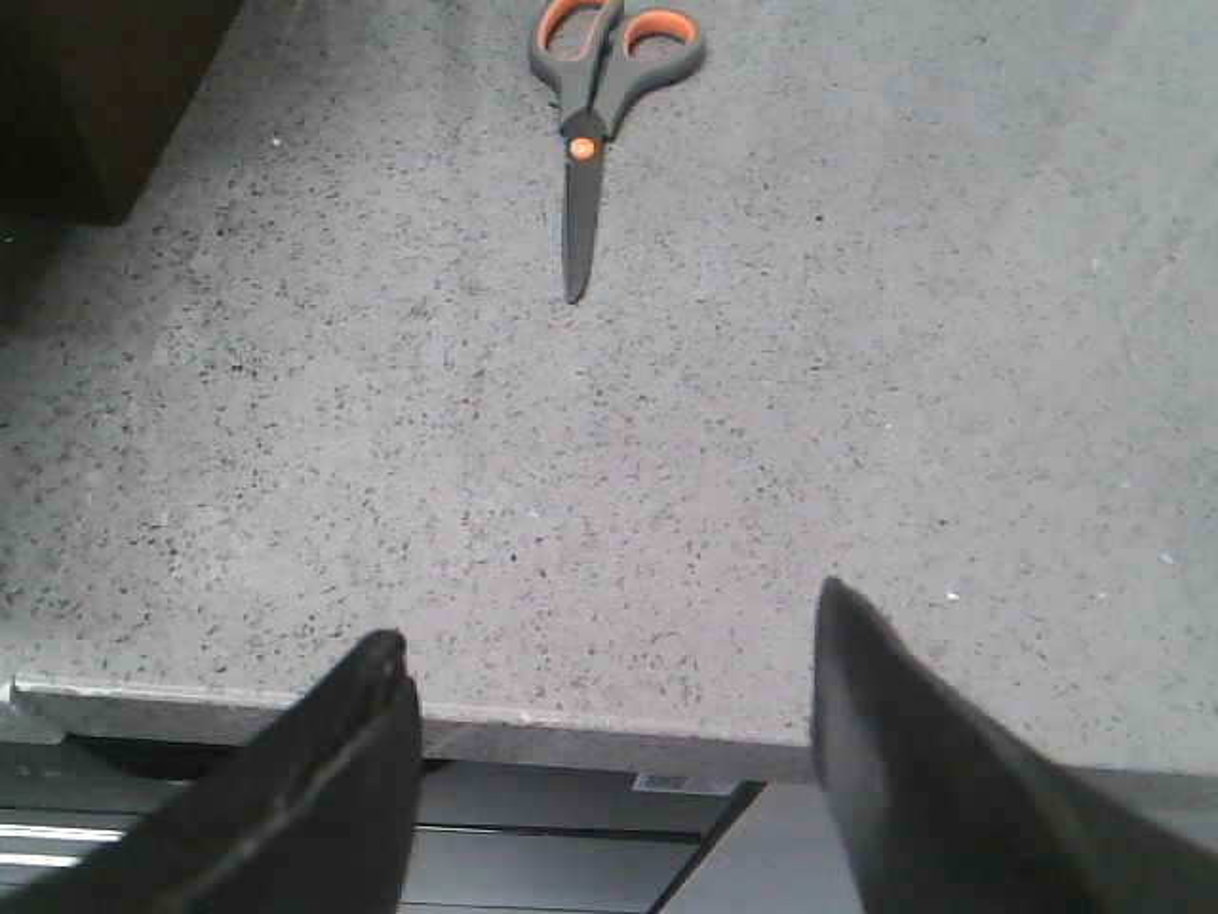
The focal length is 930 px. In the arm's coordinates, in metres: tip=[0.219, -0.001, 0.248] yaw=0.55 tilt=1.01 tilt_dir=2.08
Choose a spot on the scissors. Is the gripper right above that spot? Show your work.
Scissors: pixel (598, 84)
Spot straight below the gripper: below the image
Error right in the image ≈ 0.002 m
Error up in the image ≈ 0.332 m
Image right, in the arm's axes = (cos(yaw), sin(yaw)) = (cos(0.55), sin(0.55)) = (0.853, 0.523)
Image up, in the arm's axes = (-sin(yaw), cos(yaw)) = (-0.523, 0.853)
Move = error right · image right + error up · image up = 0.002 · (0.853, 0.523) + 0.332 · (-0.523, 0.853) = (-0.172, 0.284) m
New position = tip + move = (0.219, -0.001) + (-0.172, 0.284) = (0.047, 0.283) m
Length of the move = √((-0.172)² + 0.284²) = 0.332 m
Lined up (within 0.02 m)? 0.332 ≥ 0.02, so no
